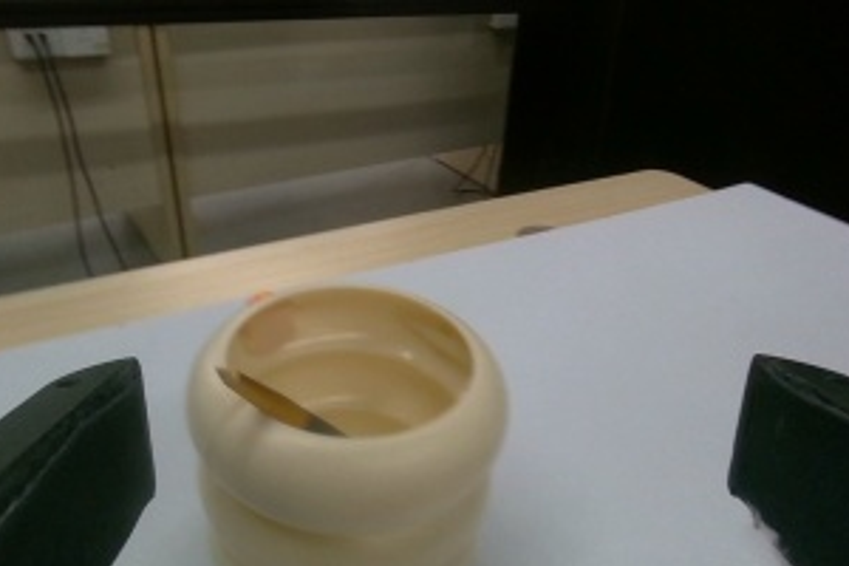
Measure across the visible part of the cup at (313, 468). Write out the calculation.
Real span ≈ 8.5 cm
Edges: (202, 468), (491, 468)
Span in pixels = 491 - 202 = 289 px
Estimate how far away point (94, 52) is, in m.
1.179
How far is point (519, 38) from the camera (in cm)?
130.6
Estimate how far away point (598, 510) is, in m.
0.272
